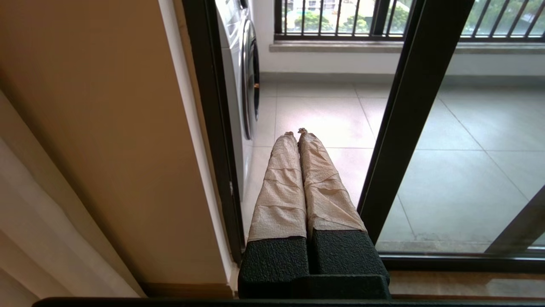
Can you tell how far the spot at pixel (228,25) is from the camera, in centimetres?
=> 83.2 centimetres.
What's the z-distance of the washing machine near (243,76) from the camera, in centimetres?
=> 102.3 centimetres.
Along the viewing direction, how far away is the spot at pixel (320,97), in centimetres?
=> 198.9 centimetres.
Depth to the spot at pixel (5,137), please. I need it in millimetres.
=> 504 millimetres.
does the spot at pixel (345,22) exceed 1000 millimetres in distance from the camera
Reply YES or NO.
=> YES.
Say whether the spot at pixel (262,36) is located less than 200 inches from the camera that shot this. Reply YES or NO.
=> YES.
